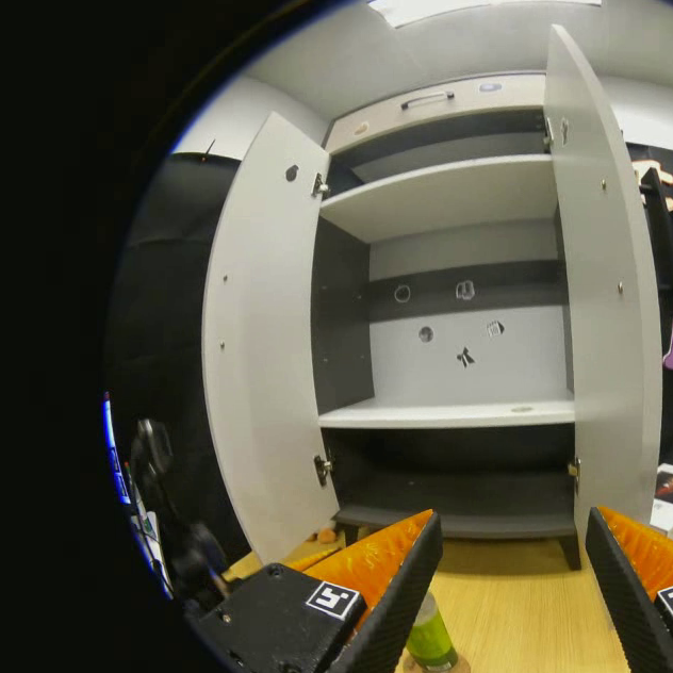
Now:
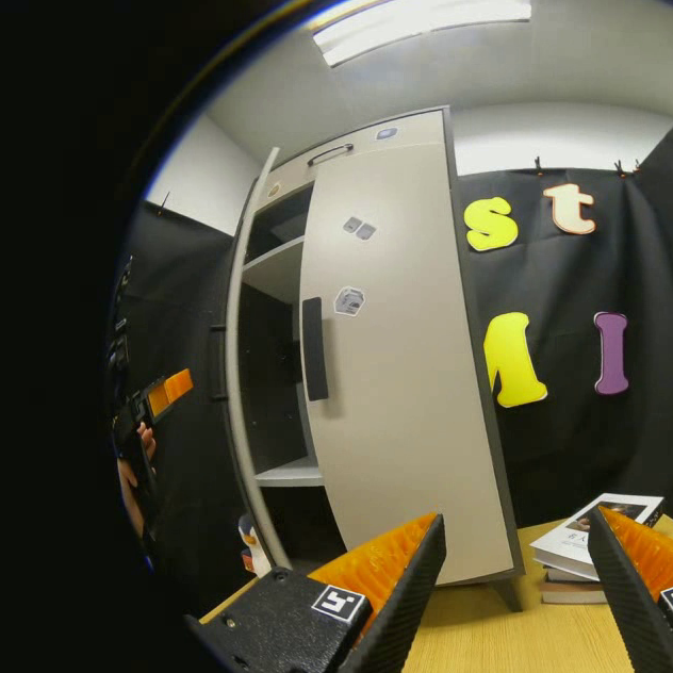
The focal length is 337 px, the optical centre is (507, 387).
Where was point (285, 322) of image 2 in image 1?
[364, 261]
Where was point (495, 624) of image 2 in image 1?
[554, 581]
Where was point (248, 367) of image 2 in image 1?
[323, 307]
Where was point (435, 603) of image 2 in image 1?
[491, 556]
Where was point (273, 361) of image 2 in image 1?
[346, 303]
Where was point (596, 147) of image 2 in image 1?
out of view
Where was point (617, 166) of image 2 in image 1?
out of view
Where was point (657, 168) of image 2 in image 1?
out of view
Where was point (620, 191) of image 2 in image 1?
out of view
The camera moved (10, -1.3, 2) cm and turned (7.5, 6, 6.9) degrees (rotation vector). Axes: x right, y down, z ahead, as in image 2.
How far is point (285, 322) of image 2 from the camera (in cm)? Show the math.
Same point in image 1: (364, 261)
Lens distortion: too large to triangulate
Estimated depth ≈ 79.1 cm
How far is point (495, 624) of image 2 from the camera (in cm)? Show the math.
Same point in image 1: (554, 581)
Lens distortion: too large to triangulate
Estimated depth ≈ 43.8 cm
